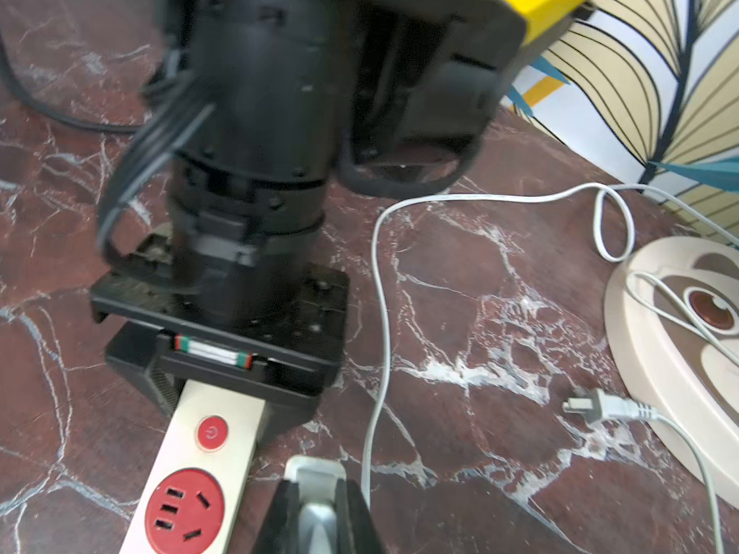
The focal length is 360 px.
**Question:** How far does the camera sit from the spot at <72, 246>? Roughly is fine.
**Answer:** ~0.23 m

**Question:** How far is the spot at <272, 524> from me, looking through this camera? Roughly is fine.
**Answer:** ~0.07 m

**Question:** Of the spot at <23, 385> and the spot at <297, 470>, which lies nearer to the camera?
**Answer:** The spot at <297, 470>

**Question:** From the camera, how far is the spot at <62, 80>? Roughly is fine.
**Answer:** ~0.30 m

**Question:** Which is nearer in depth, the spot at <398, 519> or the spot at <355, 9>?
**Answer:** The spot at <355, 9>

